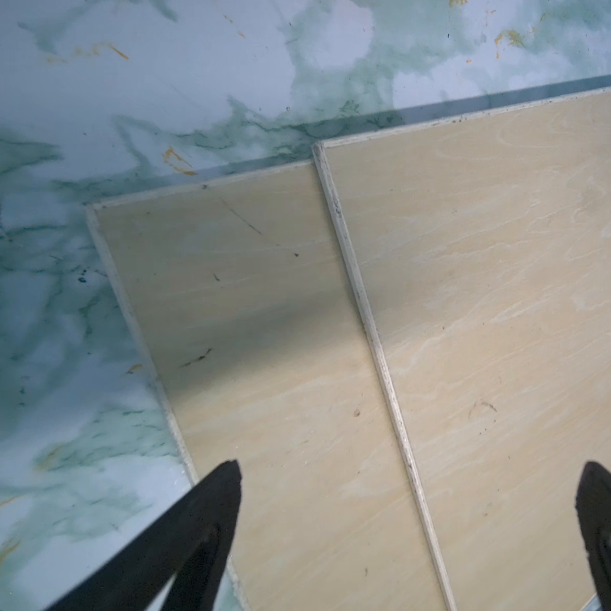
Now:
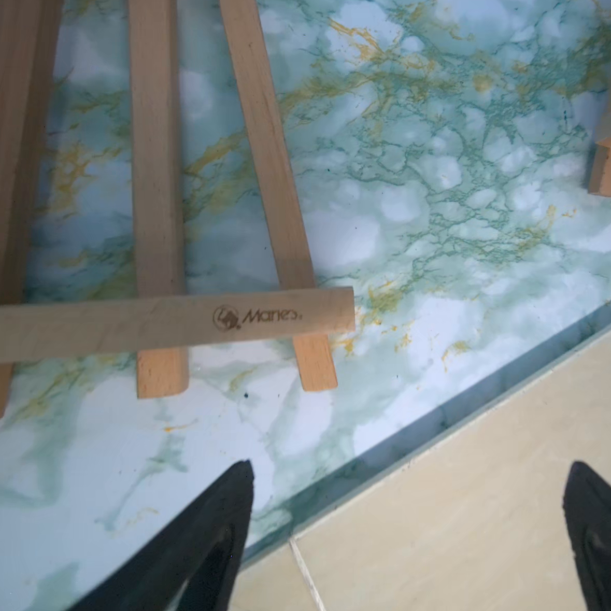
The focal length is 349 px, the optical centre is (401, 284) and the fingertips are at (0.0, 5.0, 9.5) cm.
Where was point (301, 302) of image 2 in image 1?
out of view
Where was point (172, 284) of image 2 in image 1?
out of view
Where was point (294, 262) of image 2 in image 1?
out of view
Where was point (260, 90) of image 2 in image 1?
out of view
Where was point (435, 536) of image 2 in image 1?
[480, 209]
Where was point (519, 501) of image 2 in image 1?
[558, 209]
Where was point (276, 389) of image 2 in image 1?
out of view
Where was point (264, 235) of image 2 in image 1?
out of view
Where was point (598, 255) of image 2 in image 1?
out of view
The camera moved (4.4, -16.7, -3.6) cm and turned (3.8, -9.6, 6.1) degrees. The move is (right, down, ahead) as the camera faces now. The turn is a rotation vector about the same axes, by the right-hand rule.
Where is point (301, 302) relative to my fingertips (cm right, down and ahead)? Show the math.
Same point in image 1: out of view, so can't triangulate
Depth ~ 16.3 cm
Right of the camera = (x - centre x) * depth / focal length = (301 - 401) * 16.3 / 349 = -4.7 cm
Down from the camera = (y - centre y) * depth / focal length = (302 - 284) * 16.3 / 349 = 0.8 cm
Offset = (right, down, depth) - fingertips = (-4.7, 0.8, 16.3) - (0.0, 5.0, 9.5) = (-4.7, -4.2, 6.8) cm
If I closed now, would that point be between the fingertips? no
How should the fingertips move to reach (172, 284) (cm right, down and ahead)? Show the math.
Same point in image 1: out of view, so can't triangulate
Depth ~ 17.8 cm
Right of the camera = (x - centre x) * depth / focal length = (172 - 401) * 17.8 / 349 = -11.7 cm
Down from the camera = (y - centre y) * depth / focal length = (284 - 284) * 17.8 / 349 = 0.0 cm
Offset = (right, down, depth) - fingertips = (-11.7, 0.0, 17.8) - (0.0, 5.0, 9.5) = (-11.7, -5.0, 8.3) cm
If I closed now, would that point be between the fingertips? no
